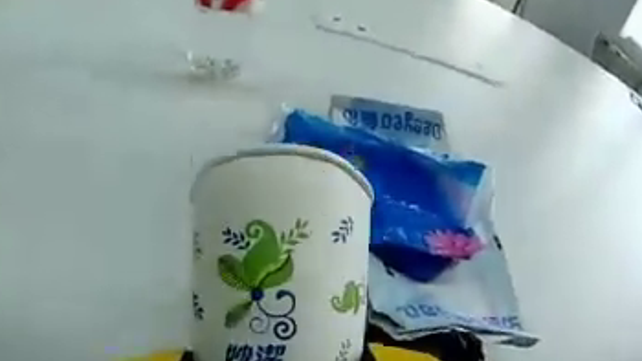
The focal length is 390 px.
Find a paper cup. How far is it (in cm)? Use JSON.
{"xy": [279, 279], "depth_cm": 9.4}
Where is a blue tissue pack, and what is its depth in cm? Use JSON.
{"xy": [413, 213], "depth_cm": 21.4}
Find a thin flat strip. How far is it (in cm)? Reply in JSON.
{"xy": [404, 48], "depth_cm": 46.2}
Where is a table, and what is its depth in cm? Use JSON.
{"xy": [10, 204], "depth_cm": 19.3}
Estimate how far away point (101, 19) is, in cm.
35.7
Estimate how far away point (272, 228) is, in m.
0.097
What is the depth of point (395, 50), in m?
0.451
